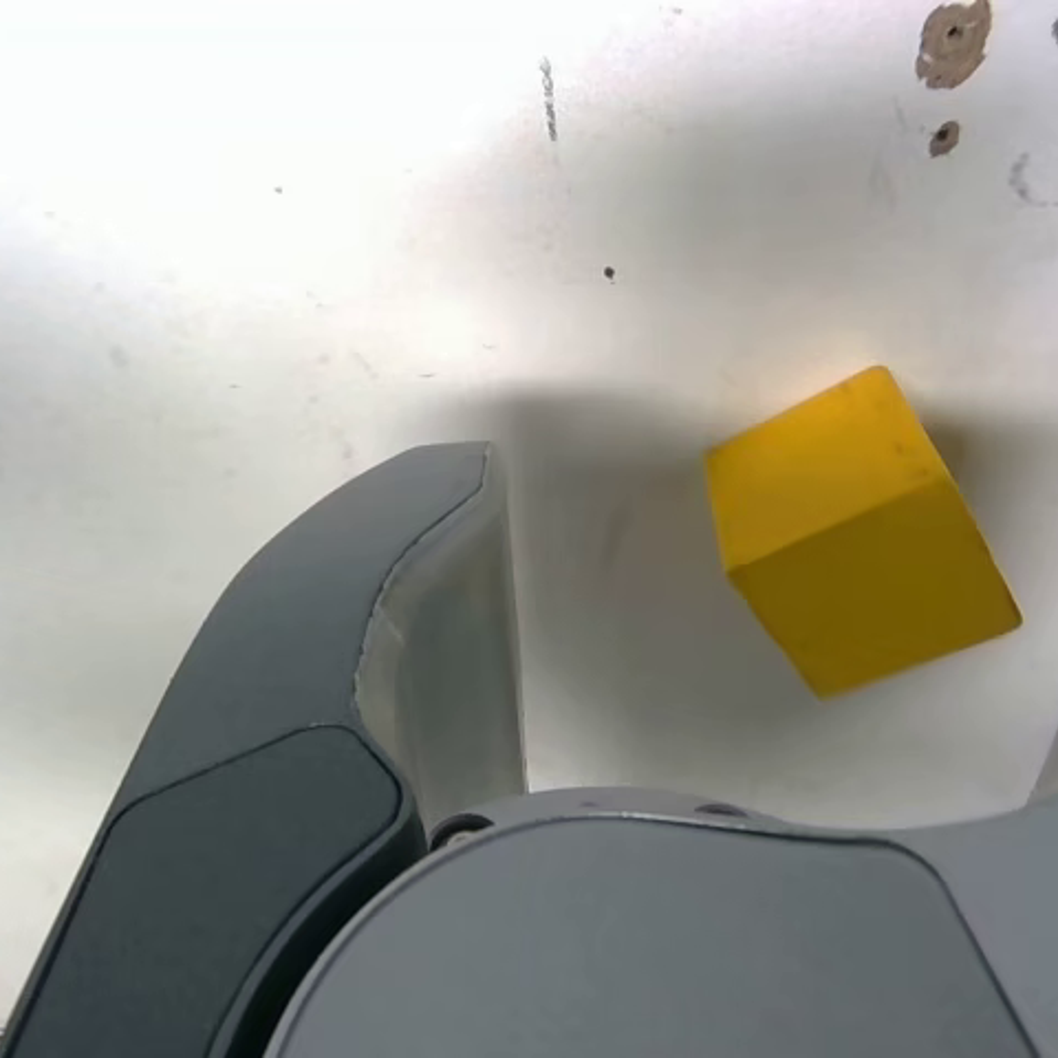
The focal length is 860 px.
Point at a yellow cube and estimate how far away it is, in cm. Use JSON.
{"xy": [856, 552], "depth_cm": 14.7}
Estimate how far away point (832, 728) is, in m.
0.233
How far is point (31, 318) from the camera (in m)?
0.179
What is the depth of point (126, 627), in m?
0.234
